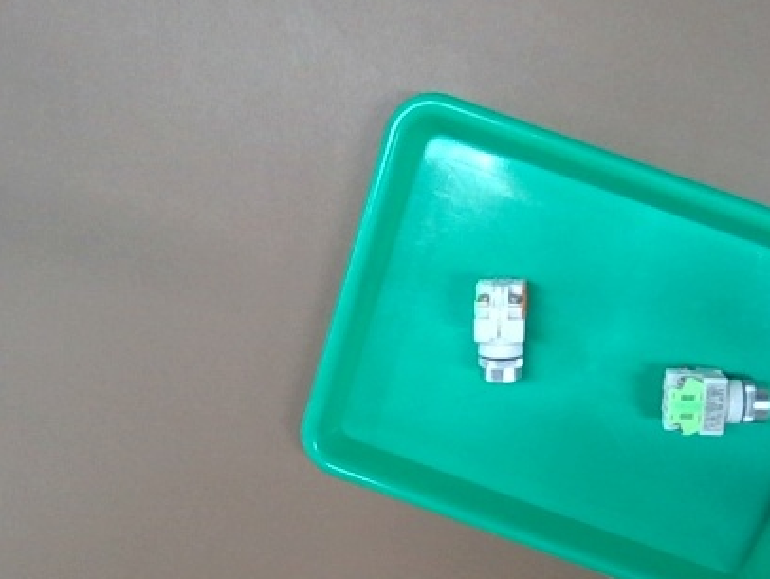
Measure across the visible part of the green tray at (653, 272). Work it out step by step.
Real size ≈ 24.8 cm
Edge pixels: (545, 549), (673, 178)
Size in the image = √((673 - 545)² + (549 - 178)²) = 392 px
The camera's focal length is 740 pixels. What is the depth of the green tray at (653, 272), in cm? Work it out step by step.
Distance = focal length · real size / size in the image = 740 · 24.8 / 392 = 46.8 cm
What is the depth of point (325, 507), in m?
0.531
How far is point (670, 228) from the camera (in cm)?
45.1
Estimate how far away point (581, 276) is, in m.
0.465
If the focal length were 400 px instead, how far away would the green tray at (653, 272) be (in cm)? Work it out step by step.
Distance = focal length · real size / size in the image = 400 · 24.8 / 392 = 25.3 cm
